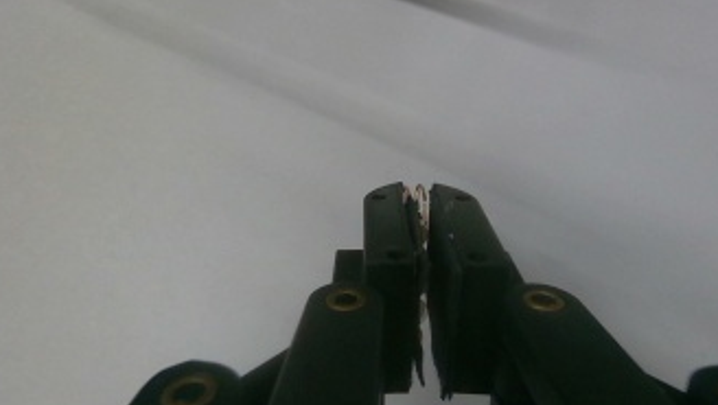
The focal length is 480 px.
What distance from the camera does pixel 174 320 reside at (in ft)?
0.512

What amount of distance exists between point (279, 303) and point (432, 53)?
4.57 inches

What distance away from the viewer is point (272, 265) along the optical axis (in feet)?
0.526

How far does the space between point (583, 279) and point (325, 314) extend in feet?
0.347

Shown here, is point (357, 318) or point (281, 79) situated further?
point (281, 79)

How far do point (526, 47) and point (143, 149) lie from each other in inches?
6.24

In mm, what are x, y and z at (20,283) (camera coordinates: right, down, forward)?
(-120, 29, 170)

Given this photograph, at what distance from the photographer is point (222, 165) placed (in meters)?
0.182

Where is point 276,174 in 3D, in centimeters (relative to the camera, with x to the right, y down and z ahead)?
(-3.0, -1.1, 17.7)

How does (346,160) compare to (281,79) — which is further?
(281,79)

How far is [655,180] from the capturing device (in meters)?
0.156

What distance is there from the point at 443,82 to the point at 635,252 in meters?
0.092

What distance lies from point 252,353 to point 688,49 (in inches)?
7.63

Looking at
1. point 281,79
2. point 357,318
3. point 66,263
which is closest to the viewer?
point 357,318

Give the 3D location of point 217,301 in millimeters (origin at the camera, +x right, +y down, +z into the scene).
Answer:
(-46, 32, 157)

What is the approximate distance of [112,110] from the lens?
0.664 feet

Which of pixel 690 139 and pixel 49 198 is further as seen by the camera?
pixel 49 198

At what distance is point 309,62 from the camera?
20.1 centimetres

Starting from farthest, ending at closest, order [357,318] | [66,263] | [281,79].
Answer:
[281,79] > [66,263] > [357,318]

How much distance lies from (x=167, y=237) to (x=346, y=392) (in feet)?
0.443

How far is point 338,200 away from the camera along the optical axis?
0.169m

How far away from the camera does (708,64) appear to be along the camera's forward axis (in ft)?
0.572

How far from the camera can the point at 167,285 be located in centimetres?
16.2
